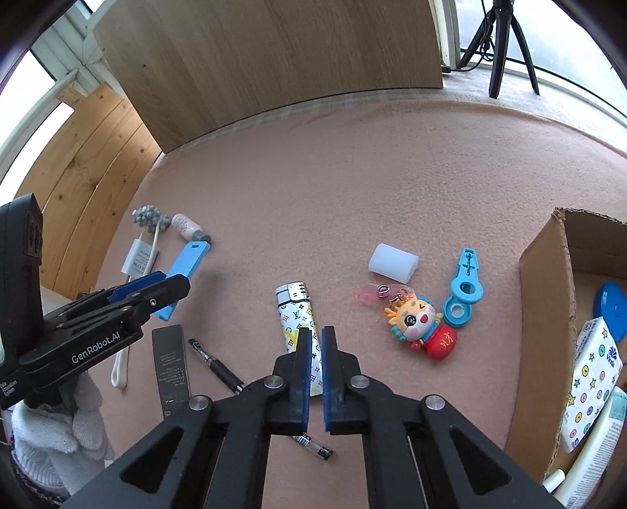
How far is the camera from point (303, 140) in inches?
9.97

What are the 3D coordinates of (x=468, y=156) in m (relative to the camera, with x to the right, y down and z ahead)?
(0.146, -0.109, 0.177)

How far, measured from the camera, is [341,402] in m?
0.071

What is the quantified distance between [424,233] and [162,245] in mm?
297

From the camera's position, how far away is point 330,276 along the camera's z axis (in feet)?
0.573

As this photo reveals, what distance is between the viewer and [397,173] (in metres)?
0.193

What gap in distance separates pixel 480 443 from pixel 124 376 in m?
0.329

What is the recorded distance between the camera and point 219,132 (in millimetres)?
348

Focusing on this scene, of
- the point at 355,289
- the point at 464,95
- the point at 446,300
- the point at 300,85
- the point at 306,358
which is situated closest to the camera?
the point at 306,358

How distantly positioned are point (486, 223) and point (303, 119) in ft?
0.829

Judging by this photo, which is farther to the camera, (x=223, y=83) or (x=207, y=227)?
(x=223, y=83)

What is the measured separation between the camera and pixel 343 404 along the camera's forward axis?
0.070 metres

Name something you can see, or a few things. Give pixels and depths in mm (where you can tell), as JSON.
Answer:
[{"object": "white patterned lighter", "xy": [297, 317], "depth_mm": 164}, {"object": "open cardboard box", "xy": [545, 298]}, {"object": "keychain doll", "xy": [421, 323], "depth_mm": 125}]

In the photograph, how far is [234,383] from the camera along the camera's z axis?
0.515 feet

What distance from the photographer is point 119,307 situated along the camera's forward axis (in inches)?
4.53

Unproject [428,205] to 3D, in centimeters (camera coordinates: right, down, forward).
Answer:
(8.9, -5.2, 17.2)

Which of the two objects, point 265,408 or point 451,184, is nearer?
point 265,408

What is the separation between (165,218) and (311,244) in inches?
8.65
